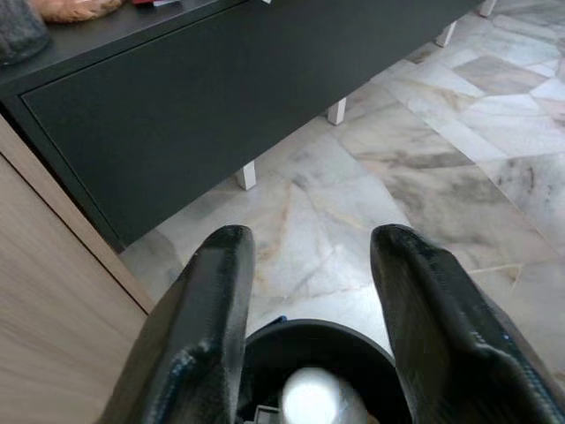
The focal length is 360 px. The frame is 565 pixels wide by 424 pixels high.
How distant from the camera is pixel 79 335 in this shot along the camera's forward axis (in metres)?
0.423

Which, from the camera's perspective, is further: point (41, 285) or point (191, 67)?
point (191, 67)

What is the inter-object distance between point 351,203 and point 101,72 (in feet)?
2.356

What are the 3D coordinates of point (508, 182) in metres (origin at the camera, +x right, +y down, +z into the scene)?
(0.657, -0.078, 1.046)

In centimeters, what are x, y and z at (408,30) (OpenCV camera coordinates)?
(32.9, -47.2, 94.9)

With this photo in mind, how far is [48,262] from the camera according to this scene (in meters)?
0.327

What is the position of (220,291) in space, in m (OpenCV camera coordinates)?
(-0.012, 0.015, 0.065)

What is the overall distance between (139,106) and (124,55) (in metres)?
0.074

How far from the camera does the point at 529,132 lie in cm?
117.4

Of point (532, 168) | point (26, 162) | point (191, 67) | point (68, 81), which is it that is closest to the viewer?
point (26, 162)

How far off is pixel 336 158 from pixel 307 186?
0.147 metres

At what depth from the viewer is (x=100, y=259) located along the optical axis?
14.59 inches

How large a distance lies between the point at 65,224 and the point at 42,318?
11.8 centimetres

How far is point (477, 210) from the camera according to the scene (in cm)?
98.6

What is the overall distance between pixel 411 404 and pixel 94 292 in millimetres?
404

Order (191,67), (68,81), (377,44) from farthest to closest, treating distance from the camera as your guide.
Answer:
(377,44)
(191,67)
(68,81)

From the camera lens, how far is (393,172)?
1.073m

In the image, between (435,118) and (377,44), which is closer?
(377,44)

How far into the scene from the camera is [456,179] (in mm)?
1053

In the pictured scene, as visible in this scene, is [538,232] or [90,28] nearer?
[90,28]

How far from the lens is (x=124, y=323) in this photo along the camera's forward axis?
47.8cm

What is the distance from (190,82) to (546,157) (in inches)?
43.48

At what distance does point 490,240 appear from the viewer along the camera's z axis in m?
0.929
